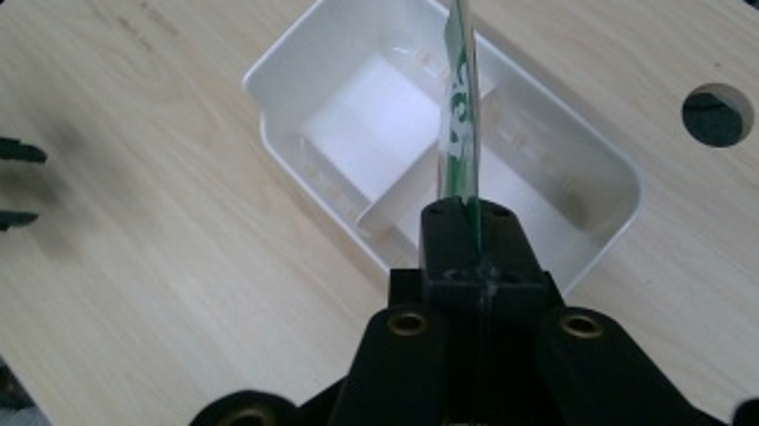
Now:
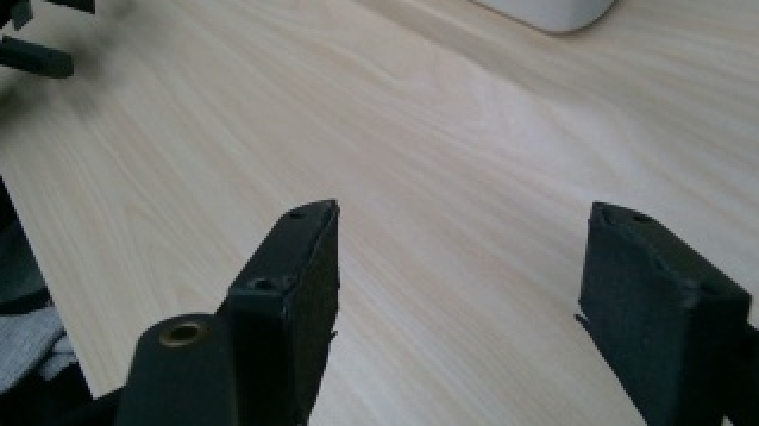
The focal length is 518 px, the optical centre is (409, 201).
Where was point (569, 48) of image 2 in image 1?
hidden
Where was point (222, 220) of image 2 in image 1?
hidden
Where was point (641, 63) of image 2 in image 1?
hidden
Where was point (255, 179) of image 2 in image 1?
[249, 376]
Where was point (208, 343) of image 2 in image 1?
on the gripper
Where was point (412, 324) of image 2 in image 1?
out of view
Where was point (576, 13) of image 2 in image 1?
hidden
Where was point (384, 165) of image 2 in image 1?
hidden
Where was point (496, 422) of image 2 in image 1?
out of view
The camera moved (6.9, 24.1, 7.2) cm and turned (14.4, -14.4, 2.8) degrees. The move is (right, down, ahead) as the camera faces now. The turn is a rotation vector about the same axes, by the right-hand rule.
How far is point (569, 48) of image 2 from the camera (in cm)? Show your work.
Same point in image 1: hidden, so can't triangulate
Estimated depth ≈ 23.8 cm
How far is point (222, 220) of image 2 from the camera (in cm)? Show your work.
Same point in image 1: hidden, so can't triangulate
Estimated depth ≈ 28.2 cm
